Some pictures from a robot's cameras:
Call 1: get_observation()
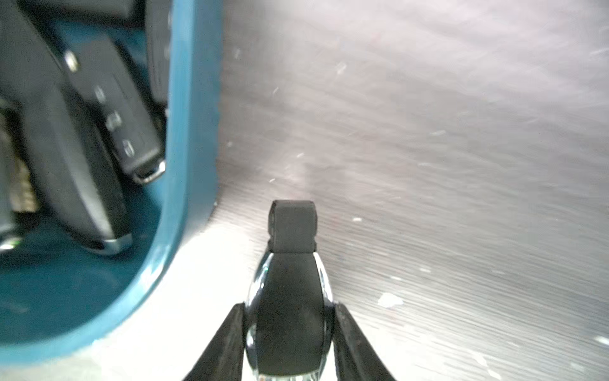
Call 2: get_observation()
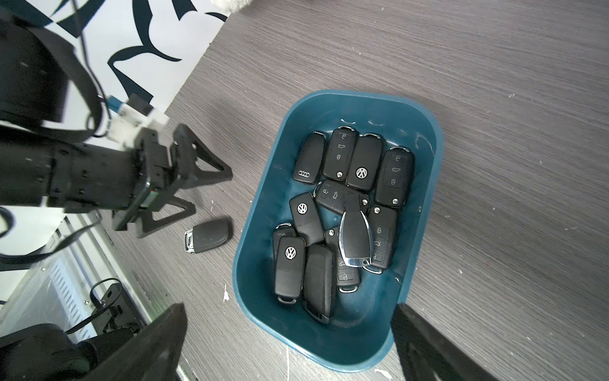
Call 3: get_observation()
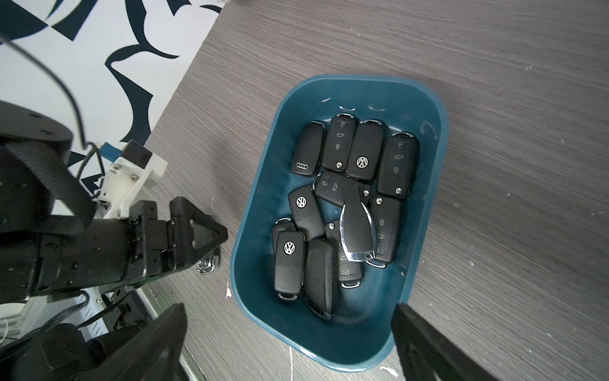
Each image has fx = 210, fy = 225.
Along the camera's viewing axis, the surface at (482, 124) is 0.221 meters out.
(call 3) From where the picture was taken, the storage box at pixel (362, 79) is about 0.213 meters away.
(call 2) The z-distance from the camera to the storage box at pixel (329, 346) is 0.204 meters.
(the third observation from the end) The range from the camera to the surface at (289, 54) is 0.122 meters.
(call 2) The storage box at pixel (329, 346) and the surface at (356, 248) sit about 0.091 meters from each other.
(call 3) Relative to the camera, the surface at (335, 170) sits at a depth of 0.254 meters.
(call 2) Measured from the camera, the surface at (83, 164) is 0.177 meters away.
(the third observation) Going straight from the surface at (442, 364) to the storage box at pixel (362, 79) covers 0.214 meters.
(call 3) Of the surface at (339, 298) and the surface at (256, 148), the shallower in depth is the surface at (339, 298).
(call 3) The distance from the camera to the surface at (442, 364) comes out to 0.064 meters.
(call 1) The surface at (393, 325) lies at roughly 0.126 meters from the camera.
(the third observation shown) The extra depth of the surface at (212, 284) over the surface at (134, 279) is 0.120 meters.
